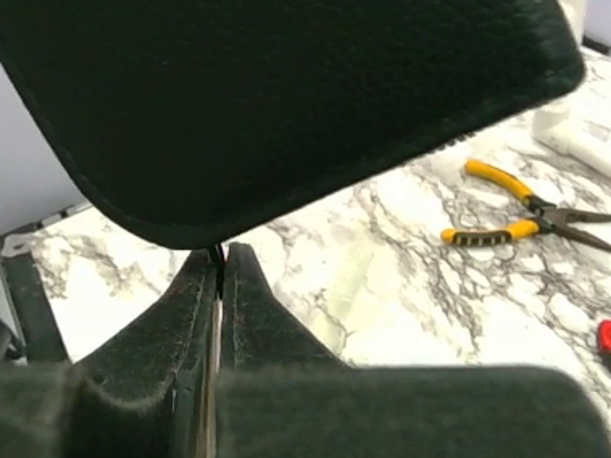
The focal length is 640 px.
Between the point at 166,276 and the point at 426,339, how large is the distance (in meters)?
0.24

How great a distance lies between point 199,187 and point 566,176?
1.990 feet

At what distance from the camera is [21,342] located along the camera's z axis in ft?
1.83

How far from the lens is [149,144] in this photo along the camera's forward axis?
0.10 m

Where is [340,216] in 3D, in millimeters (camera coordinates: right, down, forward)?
(34, -13, 637)

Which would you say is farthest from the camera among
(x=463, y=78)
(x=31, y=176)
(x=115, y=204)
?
(x=31, y=176)

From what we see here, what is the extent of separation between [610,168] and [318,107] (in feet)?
1.99

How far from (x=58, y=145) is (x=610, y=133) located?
2.257 ft

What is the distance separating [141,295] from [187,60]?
0.52 meters

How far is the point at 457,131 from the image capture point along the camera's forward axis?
87 millimetres

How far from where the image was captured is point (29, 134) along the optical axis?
0.66 m

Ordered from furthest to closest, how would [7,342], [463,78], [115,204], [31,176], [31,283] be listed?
[31,176]
[31,283]
[7,342]
[115,204]
[463,78]

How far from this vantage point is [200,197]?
10.7 cm

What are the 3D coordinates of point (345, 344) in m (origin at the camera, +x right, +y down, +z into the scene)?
(0.032, 0.093, 0.529)

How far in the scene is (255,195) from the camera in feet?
0.34

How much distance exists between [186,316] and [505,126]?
0.67 meters

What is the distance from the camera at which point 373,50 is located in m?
0.09

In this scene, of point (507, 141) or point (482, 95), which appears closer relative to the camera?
point (482, 95)

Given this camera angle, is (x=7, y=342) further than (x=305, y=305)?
No

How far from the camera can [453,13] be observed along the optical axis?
0.258 feet

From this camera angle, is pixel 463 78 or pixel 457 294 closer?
pixel 463 78

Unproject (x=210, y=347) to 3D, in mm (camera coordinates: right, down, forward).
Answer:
(-13, 16, 89)

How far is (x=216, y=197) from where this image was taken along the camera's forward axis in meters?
0.11
